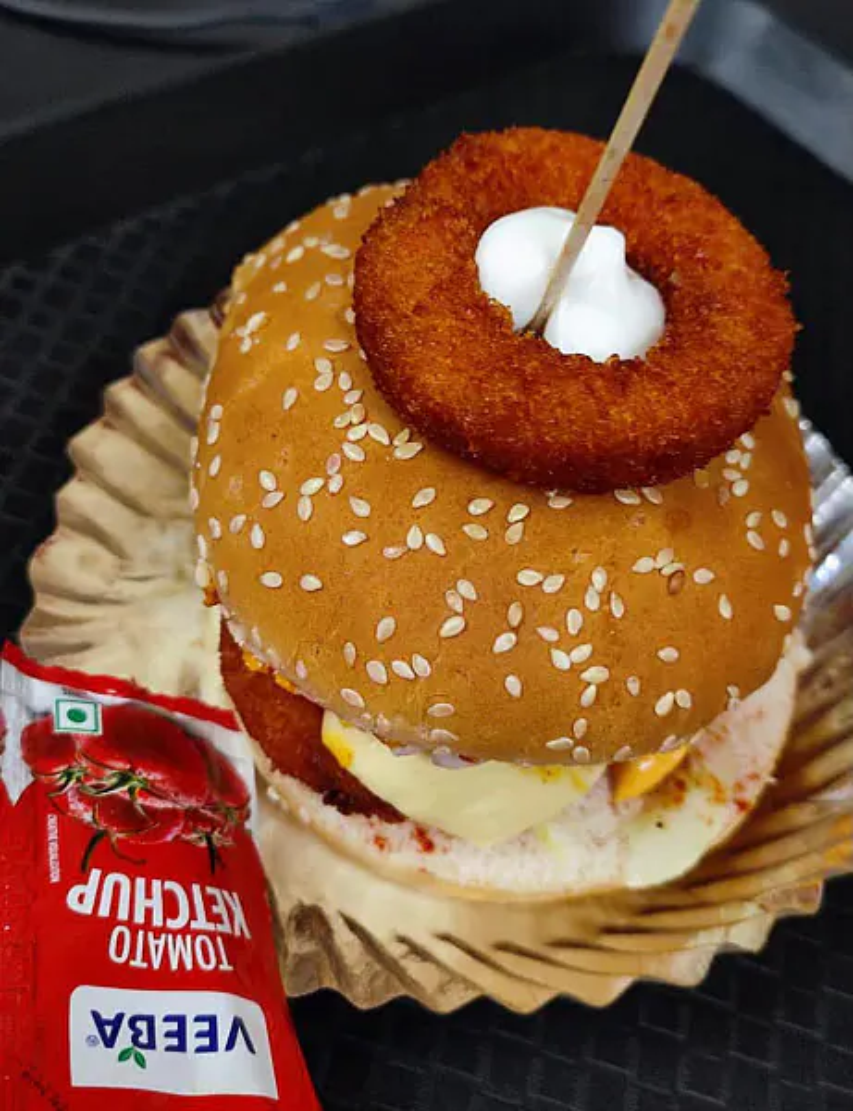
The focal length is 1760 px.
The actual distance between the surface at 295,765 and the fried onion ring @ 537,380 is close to nine centimetres.
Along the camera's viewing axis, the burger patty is thirty-one centimetres out.
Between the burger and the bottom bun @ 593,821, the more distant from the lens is the bottom bun.
